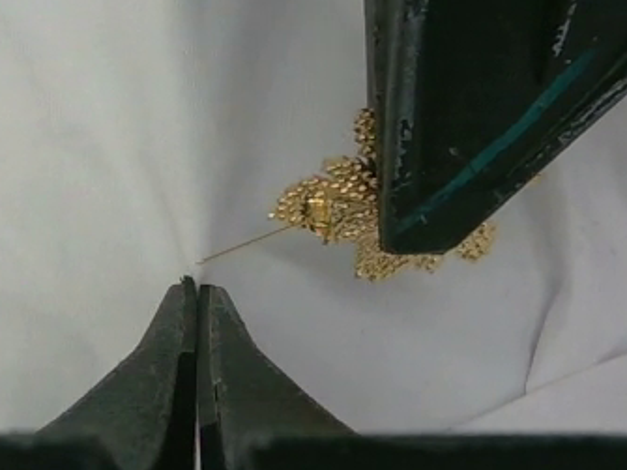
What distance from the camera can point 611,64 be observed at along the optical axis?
11.3cm

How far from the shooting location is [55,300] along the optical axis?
0.541ft

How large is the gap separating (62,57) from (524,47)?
0.103 metres

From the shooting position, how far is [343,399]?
191 millimetres

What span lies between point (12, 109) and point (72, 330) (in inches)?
2.09

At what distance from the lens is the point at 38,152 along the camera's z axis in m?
0.161

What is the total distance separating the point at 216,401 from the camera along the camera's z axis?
9.0cm

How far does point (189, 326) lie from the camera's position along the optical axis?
0.121 m

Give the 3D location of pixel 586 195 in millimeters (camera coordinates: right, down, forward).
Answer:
(73, -11, 210)

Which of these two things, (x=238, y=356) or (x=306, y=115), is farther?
(x=306, y=115)

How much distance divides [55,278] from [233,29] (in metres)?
0.073

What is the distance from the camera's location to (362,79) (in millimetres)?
187

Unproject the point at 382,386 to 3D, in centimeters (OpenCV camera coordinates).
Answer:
(1.7, 3.9, 19.4)

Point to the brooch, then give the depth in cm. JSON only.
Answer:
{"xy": [334, 206], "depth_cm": 13.3}

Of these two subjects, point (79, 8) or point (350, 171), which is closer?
point (350, 171)

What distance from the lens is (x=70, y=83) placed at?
0.162 m

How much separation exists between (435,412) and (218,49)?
109 mm
